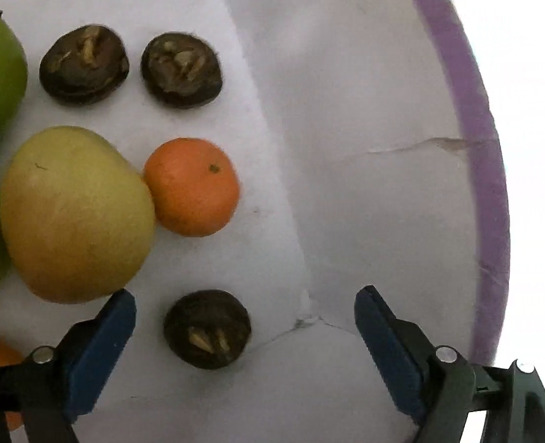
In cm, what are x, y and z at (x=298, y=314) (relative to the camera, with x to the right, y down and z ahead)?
(2.0, 6.9, 22.1)

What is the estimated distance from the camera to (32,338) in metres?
0.132

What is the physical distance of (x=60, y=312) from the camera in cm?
14.2

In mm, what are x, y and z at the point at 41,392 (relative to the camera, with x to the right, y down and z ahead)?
(-56, 44, 51)

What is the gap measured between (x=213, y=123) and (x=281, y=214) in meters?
0.075

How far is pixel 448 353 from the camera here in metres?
0.074

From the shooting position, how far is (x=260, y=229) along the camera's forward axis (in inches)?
7.94

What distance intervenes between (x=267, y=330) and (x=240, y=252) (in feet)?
0.200

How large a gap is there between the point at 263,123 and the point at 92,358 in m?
0.172

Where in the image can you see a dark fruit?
[207, 329]

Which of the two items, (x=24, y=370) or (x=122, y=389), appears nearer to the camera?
(x=24, y=370)

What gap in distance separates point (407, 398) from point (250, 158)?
164 millimetres

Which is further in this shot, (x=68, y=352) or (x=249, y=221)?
(x=249, y=221)

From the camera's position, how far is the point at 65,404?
0.172ft

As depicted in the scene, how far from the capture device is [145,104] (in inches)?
6.23

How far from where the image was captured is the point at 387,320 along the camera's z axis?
0.094 metres

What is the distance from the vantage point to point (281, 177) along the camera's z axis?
0.207 m

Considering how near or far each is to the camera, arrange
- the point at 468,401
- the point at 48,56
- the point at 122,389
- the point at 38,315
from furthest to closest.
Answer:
the point at 122,389 → the point at 38,315 → the point at 48,56 → the point at 468,401
